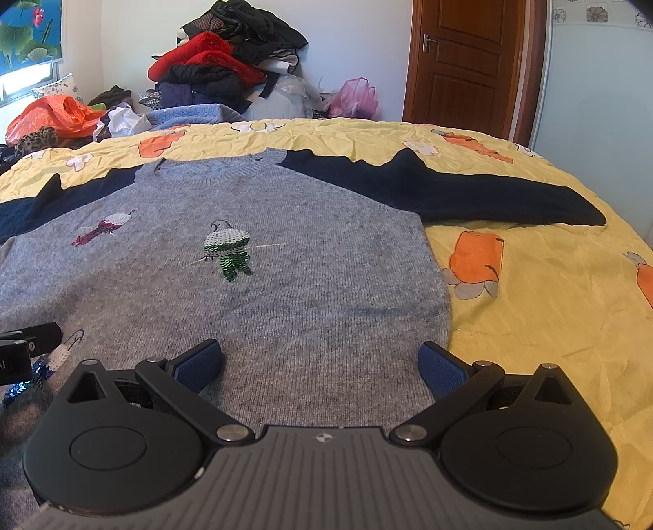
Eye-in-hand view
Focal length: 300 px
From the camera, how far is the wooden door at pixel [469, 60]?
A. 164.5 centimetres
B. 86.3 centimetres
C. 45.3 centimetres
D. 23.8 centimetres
A. 164.5 centimetres
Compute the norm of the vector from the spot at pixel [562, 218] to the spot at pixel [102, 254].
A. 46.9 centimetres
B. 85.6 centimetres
A. 46.9 centimetres
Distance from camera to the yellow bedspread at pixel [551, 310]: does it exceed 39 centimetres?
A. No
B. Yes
A. No
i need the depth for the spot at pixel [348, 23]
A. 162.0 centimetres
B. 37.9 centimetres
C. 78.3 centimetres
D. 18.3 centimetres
A. 162.0 centimetres
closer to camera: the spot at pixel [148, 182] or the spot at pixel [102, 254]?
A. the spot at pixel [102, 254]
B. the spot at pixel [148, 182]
A. the spot at pixel [102, 254]
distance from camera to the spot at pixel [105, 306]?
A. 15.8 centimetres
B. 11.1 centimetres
A. 15.8 centimetres
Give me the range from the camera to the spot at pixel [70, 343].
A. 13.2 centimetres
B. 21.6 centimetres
A. 13.2 centimetres
